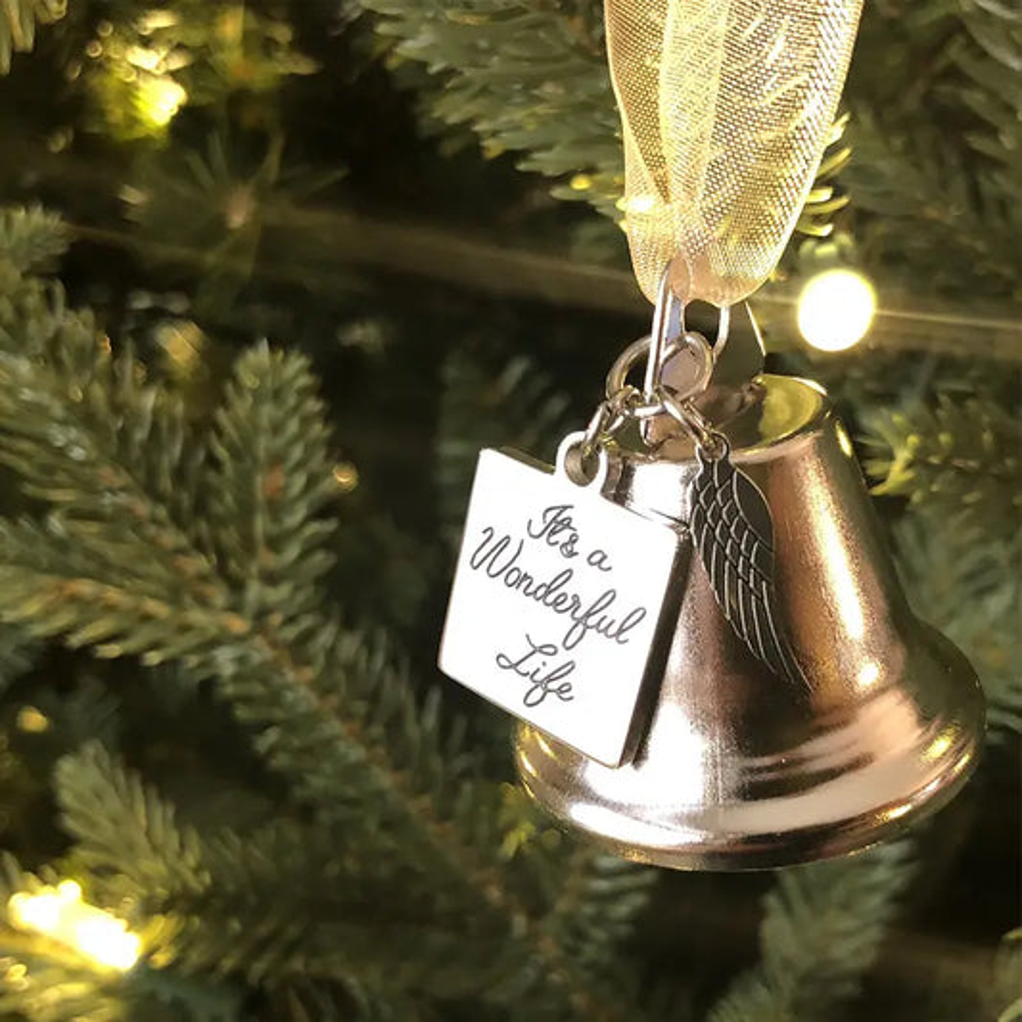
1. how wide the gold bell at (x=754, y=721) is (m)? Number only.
0.037
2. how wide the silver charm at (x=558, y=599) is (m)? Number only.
0.017
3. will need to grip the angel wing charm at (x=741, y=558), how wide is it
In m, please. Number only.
0.005
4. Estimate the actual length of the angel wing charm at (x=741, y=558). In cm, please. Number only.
1.8
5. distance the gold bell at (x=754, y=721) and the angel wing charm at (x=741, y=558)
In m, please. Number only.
0.014
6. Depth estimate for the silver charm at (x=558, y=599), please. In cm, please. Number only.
14.7
